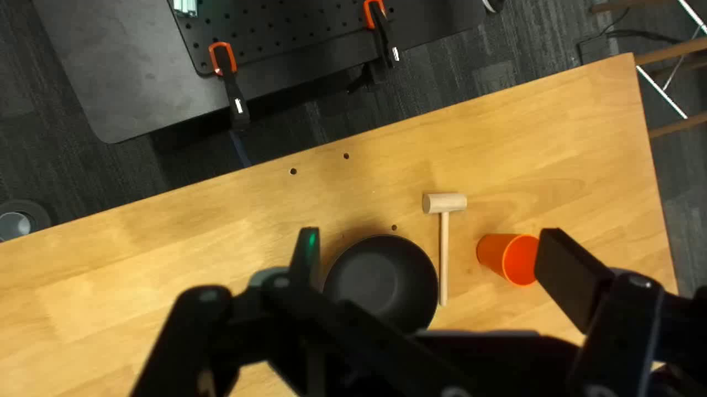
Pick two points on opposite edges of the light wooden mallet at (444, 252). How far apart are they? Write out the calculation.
Real size ≈ 18.3 cm
Edges: (444, 193), (444, 305)
Size in pixels = 305 - 193 = 112 px
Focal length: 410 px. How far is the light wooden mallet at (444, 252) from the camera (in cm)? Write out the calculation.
Distance = focal length * real size / size in pixels = 410 * 18.3 / 112 = 67.0 cm
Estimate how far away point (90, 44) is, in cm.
52.2
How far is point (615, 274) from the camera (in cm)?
12.5
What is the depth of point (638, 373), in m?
0.07
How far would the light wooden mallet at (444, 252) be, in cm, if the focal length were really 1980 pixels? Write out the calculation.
Distance = focal length * real size / size in pixels = 1980 * 18.3 / 112 = 323.5 cm
